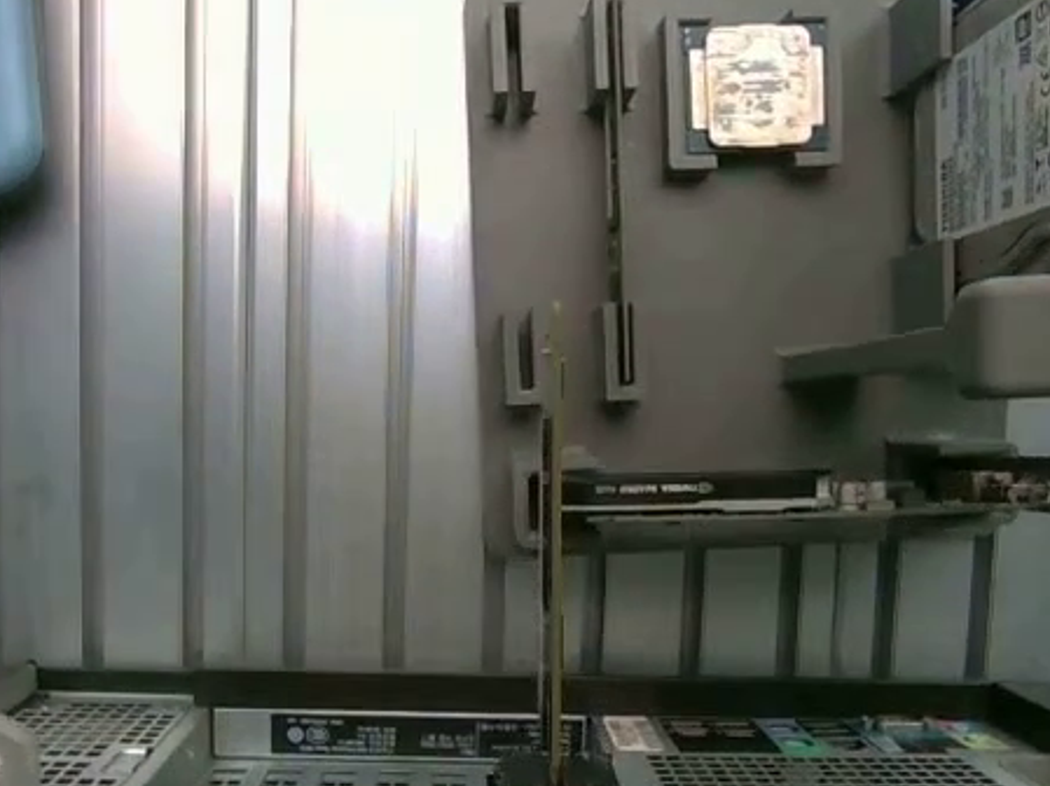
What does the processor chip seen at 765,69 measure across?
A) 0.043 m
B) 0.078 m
A) 0.043 m
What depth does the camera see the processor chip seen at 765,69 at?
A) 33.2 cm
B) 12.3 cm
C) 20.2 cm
A) 33.2 cm
